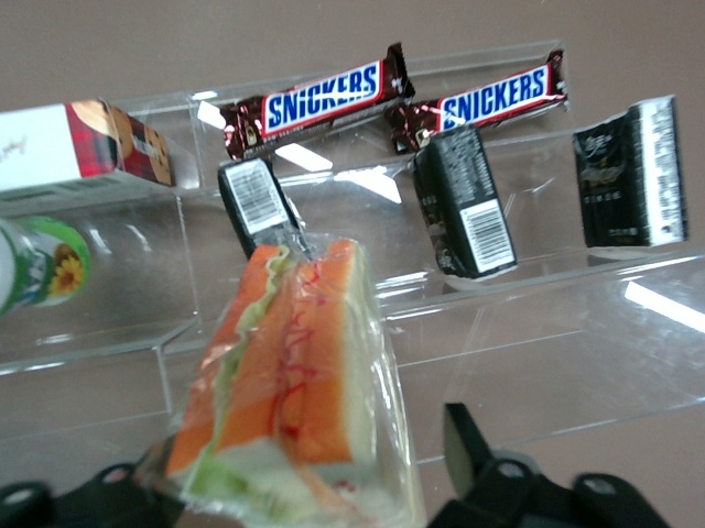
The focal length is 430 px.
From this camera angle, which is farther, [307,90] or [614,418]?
[614,418]

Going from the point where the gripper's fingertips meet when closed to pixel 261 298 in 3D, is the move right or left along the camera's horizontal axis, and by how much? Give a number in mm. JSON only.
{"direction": "left", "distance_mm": 22}

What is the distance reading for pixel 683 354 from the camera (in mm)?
369

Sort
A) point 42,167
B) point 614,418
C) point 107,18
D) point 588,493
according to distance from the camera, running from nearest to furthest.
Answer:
point 588,493 < point 42,167 < point 107,18 < point 614,418

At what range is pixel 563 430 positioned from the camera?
1.186ft

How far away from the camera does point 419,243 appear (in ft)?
1.136

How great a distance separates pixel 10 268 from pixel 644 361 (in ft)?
1.468

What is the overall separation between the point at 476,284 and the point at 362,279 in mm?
82

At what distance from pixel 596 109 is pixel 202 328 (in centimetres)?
37.4

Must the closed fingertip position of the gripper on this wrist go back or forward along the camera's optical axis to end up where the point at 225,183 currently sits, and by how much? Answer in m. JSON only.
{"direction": "forward", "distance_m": 0.042}

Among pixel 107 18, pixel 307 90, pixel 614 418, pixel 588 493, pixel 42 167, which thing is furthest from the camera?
pixel 614 418

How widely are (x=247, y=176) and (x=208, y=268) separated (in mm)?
156

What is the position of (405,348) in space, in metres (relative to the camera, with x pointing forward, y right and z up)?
(0.349, 0.040, -0.069)

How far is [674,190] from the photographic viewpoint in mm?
215

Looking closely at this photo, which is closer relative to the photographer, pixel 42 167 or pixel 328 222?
pixel 42 167

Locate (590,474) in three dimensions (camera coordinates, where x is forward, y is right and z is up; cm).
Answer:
(9.5, 5.3, -4.8)

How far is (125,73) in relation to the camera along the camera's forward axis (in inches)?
12.91

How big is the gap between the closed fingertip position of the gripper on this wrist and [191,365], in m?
0.080

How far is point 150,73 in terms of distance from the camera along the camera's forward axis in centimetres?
32.9

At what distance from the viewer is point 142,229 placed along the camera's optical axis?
1.076ft

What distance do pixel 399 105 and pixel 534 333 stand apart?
8.57 inches

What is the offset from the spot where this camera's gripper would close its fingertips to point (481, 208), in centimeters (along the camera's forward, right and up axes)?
(5.3, 7.1, 8.1)

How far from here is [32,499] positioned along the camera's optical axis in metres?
0.093

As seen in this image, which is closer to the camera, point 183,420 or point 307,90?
point 183,420

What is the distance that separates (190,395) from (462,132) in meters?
0.167

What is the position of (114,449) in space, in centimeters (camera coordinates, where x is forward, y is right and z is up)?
(33.0, -19.1, -14.6)

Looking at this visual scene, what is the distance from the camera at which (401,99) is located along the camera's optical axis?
0.991 ft
